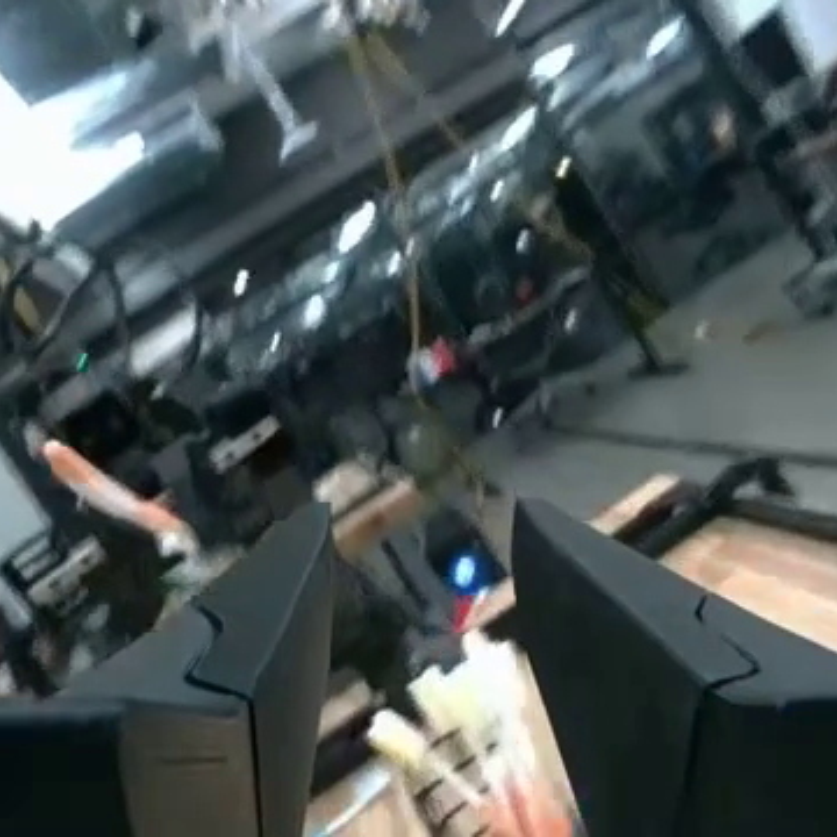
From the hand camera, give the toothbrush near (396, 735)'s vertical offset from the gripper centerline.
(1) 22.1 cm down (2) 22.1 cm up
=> 1
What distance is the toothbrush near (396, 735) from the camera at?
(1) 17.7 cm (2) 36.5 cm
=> 2
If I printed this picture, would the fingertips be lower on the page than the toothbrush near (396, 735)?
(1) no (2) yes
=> 1
